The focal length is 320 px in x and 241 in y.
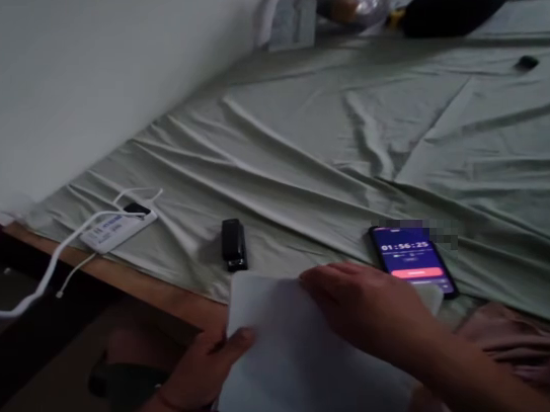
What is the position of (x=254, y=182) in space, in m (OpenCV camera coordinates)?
(-0.043, -0.060, 0.668)

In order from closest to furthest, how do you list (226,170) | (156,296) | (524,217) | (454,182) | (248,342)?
(248,342)
(156,296)
(524,217)
(454,182)
(226,170)

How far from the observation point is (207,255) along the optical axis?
51.8 centimetres

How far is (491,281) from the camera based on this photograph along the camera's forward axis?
1.435ft

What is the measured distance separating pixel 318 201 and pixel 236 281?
13.49 inches

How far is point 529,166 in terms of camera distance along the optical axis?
2.049 feet

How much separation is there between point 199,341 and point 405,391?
0.227 metres

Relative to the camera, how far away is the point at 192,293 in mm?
458

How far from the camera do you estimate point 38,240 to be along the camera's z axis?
614mm

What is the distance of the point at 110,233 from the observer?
0.564 meters

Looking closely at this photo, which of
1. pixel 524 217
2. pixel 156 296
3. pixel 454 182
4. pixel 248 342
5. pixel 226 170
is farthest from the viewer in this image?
pixel 226 170

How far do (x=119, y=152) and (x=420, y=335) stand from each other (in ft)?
2.880

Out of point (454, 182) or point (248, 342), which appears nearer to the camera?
point (248, 342)

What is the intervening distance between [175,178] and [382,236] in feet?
1.484

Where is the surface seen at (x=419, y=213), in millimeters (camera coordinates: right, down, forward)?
(226, 19, 549)

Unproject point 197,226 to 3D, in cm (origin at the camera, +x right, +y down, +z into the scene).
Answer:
(-14.1, 4.7, 57.8)

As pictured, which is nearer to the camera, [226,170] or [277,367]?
[277,367]

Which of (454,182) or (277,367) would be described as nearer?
(277,367)

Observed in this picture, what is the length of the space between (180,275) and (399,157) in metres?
0.497

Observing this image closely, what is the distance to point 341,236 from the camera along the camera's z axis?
53.1cm

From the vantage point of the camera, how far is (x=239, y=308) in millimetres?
298

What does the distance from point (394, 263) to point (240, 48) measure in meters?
1.171

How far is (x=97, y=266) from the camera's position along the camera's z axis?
1.752 ft
